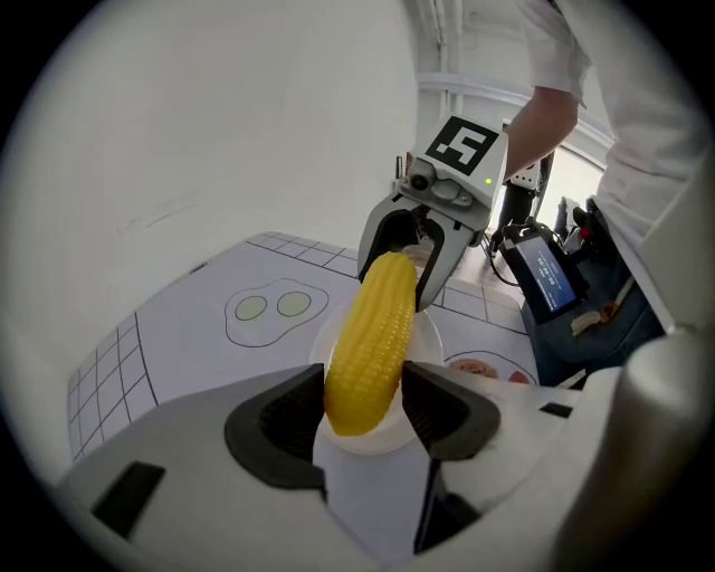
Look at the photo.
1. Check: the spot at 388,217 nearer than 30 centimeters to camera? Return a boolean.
true
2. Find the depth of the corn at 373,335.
around 9.8 centimeters
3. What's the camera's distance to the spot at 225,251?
around 32.9 centimeters
